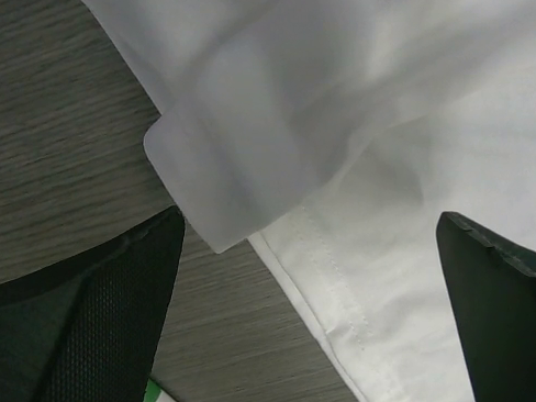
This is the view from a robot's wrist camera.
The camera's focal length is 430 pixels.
In the direction the gripper is pointing, how far off is the cloth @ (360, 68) in centimetres?
Answer: 2.8 cm
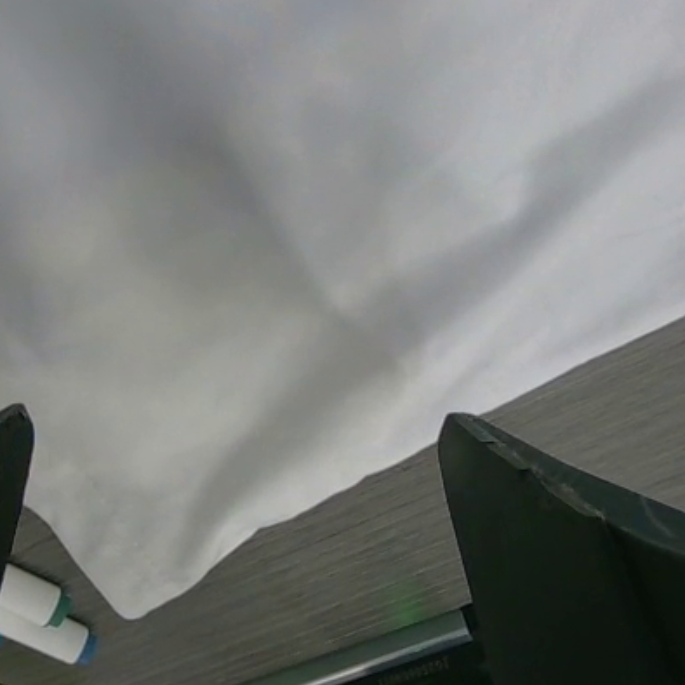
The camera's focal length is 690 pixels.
In the direction the gripper is pointing, how far off is the cloth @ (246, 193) in centimetres?
Answer: 3.2 cm
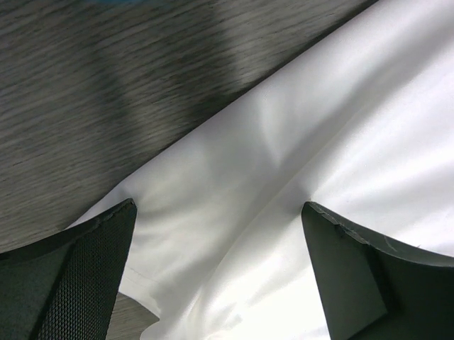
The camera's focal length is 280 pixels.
In the direction the gripper is pointing, how far off is the cloth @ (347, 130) in centimetres?
Answer: 1.7 cm
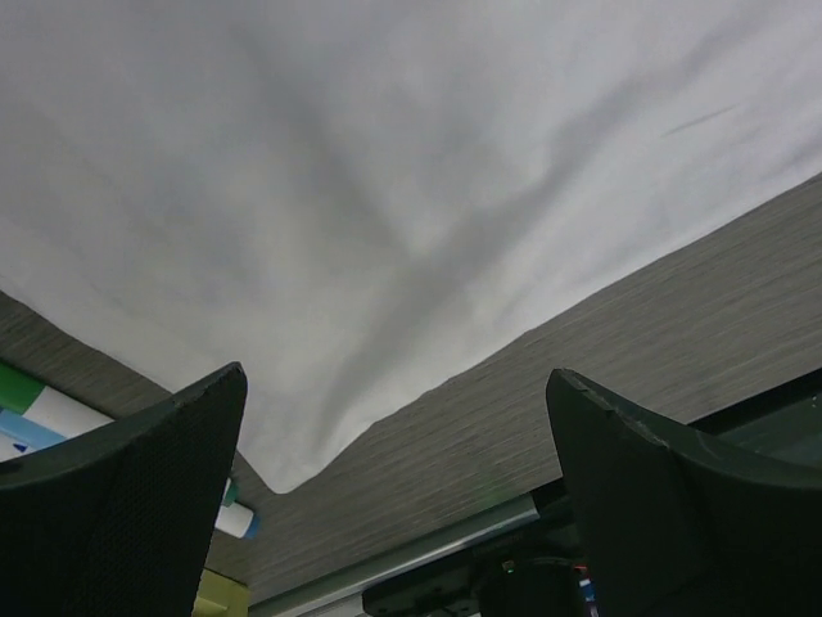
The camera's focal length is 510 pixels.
In the direction the gripper is pointing, how far off is the cloth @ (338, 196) in centimetres?
Answer: 4.4 cm
